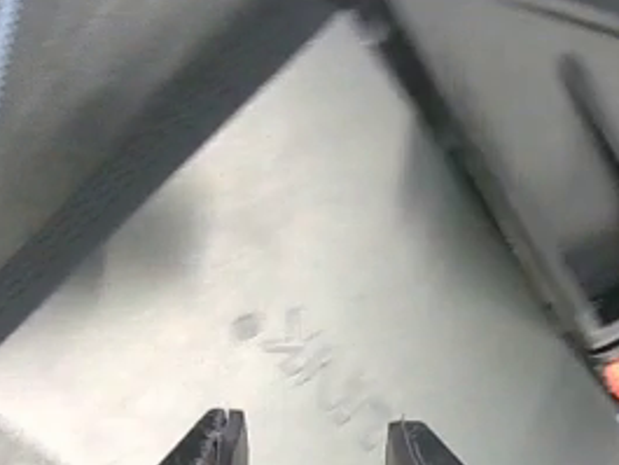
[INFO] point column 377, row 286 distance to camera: 19 cm
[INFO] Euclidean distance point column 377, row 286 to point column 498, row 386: 5 cm
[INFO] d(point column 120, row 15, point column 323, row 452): 10 cm
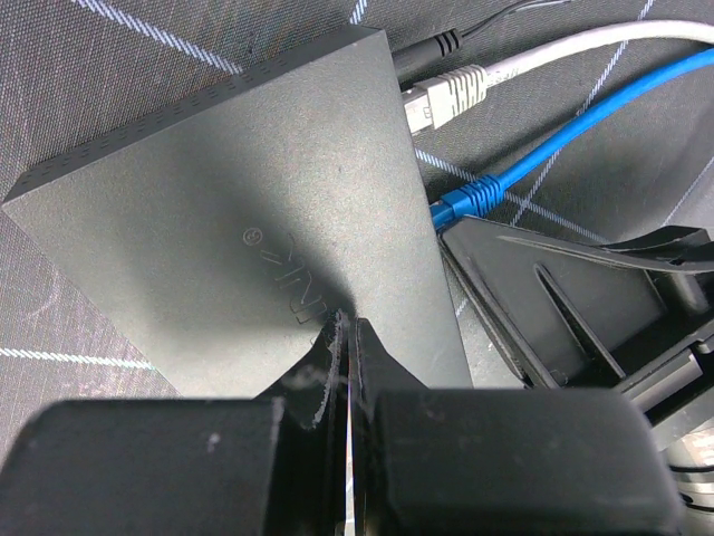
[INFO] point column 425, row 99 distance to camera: 14 cm
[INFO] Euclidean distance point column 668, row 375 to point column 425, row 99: 12 cm
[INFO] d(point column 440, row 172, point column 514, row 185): 4 cm
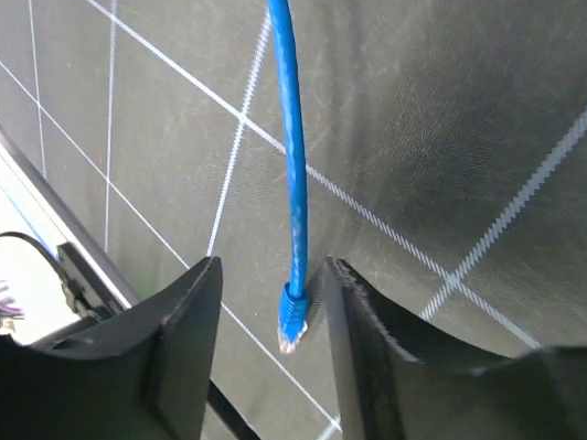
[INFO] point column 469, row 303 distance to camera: 14 cm
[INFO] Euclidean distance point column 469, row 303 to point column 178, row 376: 9 cm
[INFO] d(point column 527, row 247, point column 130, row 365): 11 cm
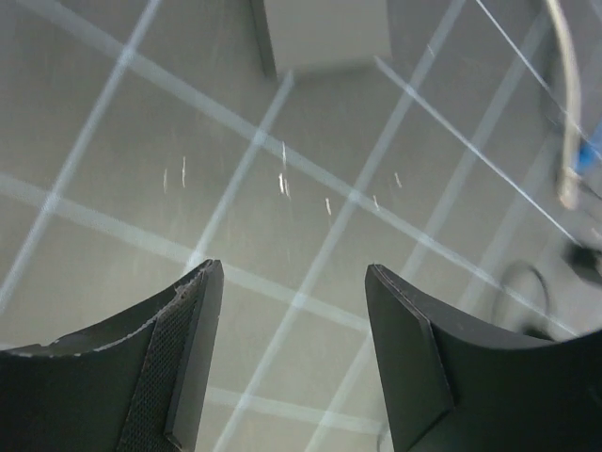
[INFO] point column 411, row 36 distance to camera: 32 cm
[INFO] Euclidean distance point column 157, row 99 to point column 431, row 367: 25 cm
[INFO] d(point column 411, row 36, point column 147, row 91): 23 cm
